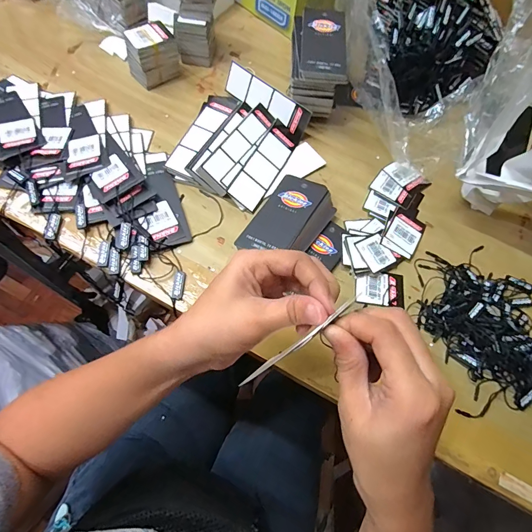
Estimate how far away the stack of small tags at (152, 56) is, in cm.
42.9
